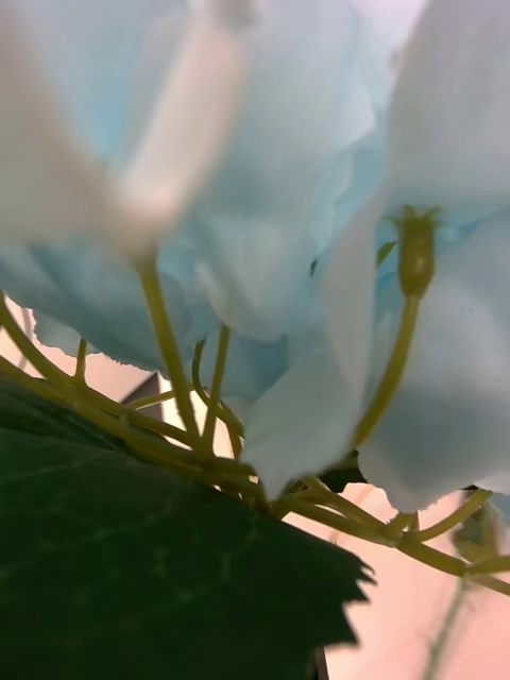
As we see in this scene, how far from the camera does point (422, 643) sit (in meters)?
0.353

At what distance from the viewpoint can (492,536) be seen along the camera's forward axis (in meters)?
0.347

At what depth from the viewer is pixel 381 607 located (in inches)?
15.36

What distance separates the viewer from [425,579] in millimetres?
381

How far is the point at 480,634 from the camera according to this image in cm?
33.2

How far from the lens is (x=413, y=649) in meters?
0.354
